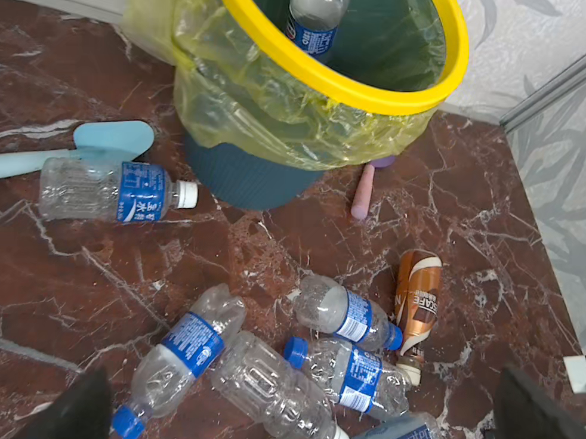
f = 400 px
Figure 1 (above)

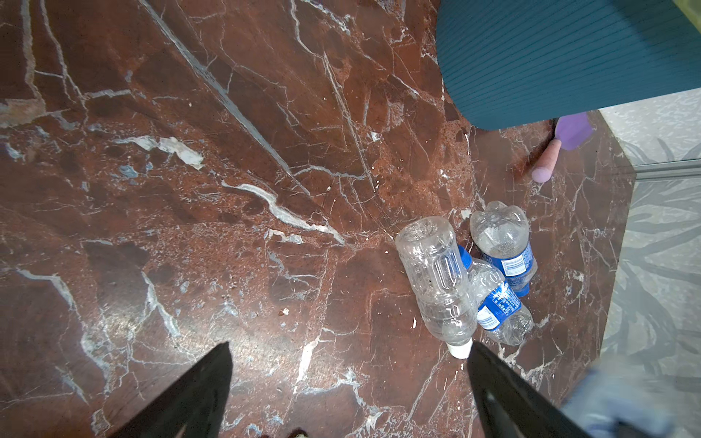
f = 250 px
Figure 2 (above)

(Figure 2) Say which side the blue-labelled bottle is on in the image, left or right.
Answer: Right.
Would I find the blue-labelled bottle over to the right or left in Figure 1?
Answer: Left.
